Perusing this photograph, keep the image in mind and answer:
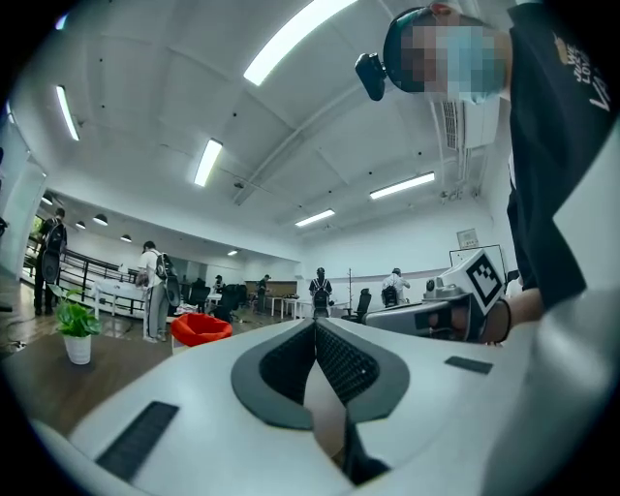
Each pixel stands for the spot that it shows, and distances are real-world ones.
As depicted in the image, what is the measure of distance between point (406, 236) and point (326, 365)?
13.257ft

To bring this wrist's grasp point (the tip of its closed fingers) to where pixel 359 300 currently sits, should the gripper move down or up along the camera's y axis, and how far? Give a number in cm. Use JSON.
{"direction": "down", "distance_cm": 134.0}

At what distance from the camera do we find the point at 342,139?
2.17 meters

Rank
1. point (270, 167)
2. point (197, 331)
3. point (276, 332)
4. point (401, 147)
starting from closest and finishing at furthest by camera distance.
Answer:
1. point (276, 332)
2. point (197, 331)
3. point (401, 147)
4. point (270, 167)

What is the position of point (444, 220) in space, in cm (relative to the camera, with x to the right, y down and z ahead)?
(317.1, -60.5, 273.5)

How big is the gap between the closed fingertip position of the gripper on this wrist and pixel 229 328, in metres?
0.45

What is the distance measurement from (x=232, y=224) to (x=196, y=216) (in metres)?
1.00

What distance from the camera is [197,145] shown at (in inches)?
85.22

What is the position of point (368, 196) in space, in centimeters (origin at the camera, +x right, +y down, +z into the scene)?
(143.5, -123.0, 337.4)

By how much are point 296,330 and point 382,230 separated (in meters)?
4.21

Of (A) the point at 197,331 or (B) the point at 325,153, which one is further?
(B) the point at 325,153

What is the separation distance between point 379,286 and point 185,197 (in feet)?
18.00

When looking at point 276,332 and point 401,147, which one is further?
point 401,147

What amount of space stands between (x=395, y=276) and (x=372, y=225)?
6.004 feet

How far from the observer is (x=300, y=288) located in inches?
211.10

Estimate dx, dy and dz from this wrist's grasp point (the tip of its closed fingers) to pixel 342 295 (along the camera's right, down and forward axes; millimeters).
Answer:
(950, 1452, 4093)

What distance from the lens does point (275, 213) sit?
450.6 centimetres

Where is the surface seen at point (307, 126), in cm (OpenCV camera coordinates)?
(-4.8, -197.9, 202.6)

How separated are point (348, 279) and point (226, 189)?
4.25 metres

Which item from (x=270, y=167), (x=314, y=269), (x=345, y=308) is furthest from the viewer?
(x=314, y=269)

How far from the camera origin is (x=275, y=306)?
541.5 cm

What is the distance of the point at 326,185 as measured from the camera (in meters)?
3.30

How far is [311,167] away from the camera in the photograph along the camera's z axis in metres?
2.81

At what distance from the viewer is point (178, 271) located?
4.26 metres

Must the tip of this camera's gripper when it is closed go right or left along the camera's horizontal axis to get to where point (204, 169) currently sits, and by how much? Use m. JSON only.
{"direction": "left", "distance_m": 1.709}

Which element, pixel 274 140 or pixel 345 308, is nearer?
pixel 274 140

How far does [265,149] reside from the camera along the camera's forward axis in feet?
8.09
